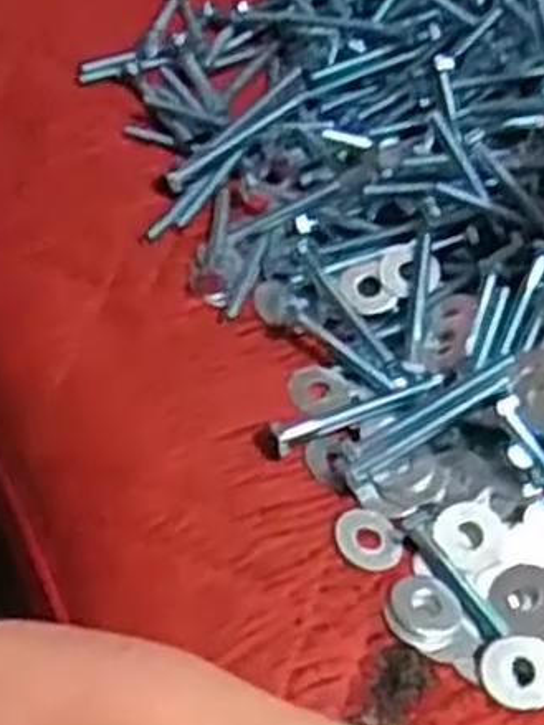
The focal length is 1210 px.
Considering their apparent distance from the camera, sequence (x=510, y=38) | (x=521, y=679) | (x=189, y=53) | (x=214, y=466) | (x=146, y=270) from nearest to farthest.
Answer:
(x=521, y=679)
(x=214, y=466)
(x=146, y=270)
(x=510, y=38)
(x=189, y=53)

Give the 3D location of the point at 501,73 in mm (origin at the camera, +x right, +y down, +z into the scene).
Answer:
(90, -114, 487)

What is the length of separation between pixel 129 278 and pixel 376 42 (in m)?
0.171

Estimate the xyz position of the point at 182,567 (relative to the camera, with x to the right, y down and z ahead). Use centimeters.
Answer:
(-2.8, 6.3, 37.2)

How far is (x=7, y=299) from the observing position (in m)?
0.447

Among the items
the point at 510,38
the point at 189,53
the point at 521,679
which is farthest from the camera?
the point at 189,53

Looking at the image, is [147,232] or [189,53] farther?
[189,53]

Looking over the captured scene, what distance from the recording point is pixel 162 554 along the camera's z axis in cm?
37.6

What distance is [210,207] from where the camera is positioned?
47.4cm

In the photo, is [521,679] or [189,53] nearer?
[521,679]

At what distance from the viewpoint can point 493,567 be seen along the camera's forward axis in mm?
377

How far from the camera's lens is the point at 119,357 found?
1.371 ft

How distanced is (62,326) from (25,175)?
3.28 inches

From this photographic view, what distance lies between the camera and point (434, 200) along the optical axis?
44.9 cm

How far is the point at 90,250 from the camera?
17.53 inches

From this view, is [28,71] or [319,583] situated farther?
[28,71]

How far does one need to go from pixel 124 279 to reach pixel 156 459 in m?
0.079

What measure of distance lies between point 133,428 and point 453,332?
0.117m

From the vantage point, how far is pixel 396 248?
1.479ft

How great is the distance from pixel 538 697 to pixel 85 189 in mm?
250

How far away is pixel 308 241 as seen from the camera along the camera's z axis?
462mm

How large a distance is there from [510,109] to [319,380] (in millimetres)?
129

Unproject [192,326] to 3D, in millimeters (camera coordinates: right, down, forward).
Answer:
(-28, -13, 429)
